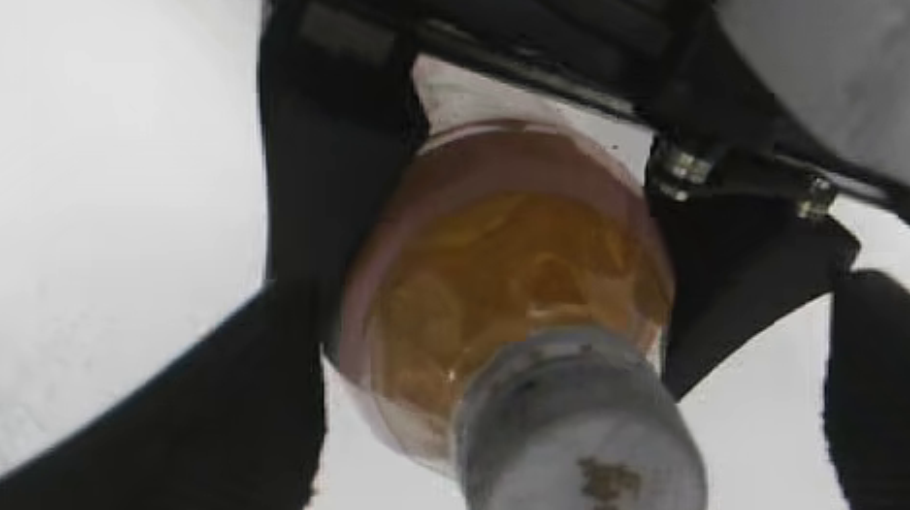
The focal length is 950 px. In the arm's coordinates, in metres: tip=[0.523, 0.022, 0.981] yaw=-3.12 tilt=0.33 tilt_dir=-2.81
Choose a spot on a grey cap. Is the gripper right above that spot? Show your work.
Grey cap: pixel (581, 468)
Spot straight below the gripper: (583, 349)
Offset right in the image ≈ -0.005 m
Offset up in the image ≈ -0.007 m
Image right, in the arm's axes = (cos(yaw), sin(yaw)) = (cos(-3.12), sin(-3.12)) = (-1.000, -0.022)
Image up, in the arm's axes = (-sin(yaw), cos(yaw)) = (0.022, -1.000)
Move = offset right × image right + offset up × image up = -0.005 × (-1.000, -0.022) + (-0.007) × (0.022, -1.000) = (0.005, 0.007) m
Goal = tip + move = (0.523, 0.022) + (0.005, 0.007) = (0.528, 0.029) m
Length of the move = √(0.005² + 0.007²) = 0.009 m
Lined up (within 0.02 m)? 0.009 < 0.02, so yes
